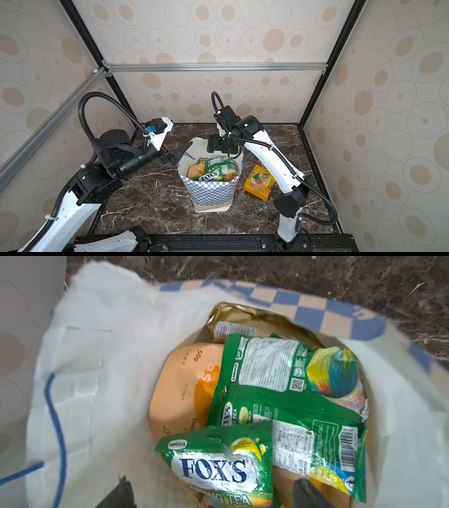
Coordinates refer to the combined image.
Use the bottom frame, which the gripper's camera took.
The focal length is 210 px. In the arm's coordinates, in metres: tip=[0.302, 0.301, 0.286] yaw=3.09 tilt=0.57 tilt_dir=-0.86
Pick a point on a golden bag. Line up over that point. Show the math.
Golden bag: at (239, 322)
Spot straight below the gripper: (261, 420)
Error right in the picture ~ -0.047 m
Error up in the picture ~ 0.105 m
Picture right, in the arm's axes = (cos(yaw), sin(yaw)) = (cos(3.09), sin(3.09)) = (-0.999, 0.052)
Picture up, in the arm's axes = (-sin(yaw), cos(yaw)) = (-0.052, -0.999)
Move = error right * picture right + error up * picture up = -0.047 * (-0.999, 0.052) + 0.105 * (-0.052, -0.999) = (0.041, -0.107) m
New position = tip + move = (0.302, 0.301) + (0.041, -0.107) = (0.343, 0.194) m
Distance to move = sqrt(0.041**2 + (-0.107)**2) = 0.115 m
Lined up to begin with (within 0.02 m)? 0.115 >= 0.02, so no
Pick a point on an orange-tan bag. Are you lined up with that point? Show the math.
Orange-tan bag: at (181, 396)
Spot straight below the gripper: (261, 420)
Error right in the picture ~ -0.102 m
Error up in the picture ~ 0.013 m
Picture right, in the arm's axes = (cos(yaw), sin(yaw)) = (cos(3.09), sin(3.09)) = (-0.999, 0.052)
Picture up, in the arm's axes = (-sin(yaw), cos(yaw)) = (-0.052, -0.999)
Move = error right * picture right + error up * picture up = -0.102 * (-0.999, 0.052) + 0.013 * (-0.052, -0.999) = (0.101, -0.018) m
New position = tip + move = (0.302, 0.301) + (0.101, -0.018) = (0.403, 0.283) m
Distance to move = sqrt(0.101**2 + (-0.018)**2) = 0.103 m
Lined up (within 0.02 m)? 0.103 >= 0.02, so no
